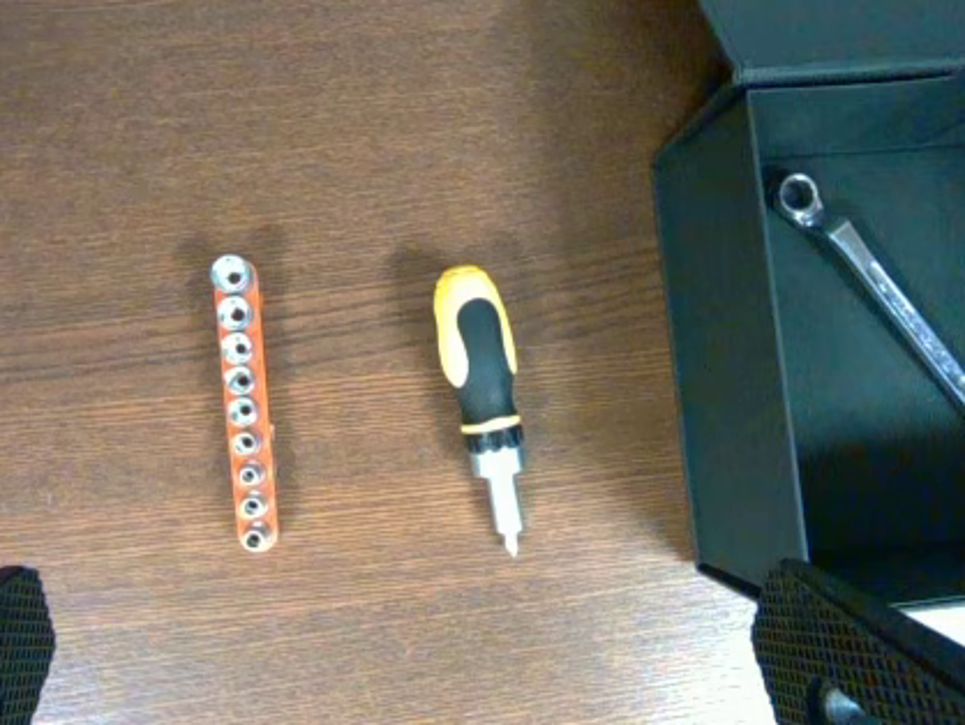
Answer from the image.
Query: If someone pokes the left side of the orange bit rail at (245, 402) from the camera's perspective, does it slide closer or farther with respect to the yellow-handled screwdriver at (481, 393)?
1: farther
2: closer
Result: 2
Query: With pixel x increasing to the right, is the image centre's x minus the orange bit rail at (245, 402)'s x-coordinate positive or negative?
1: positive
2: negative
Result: 1
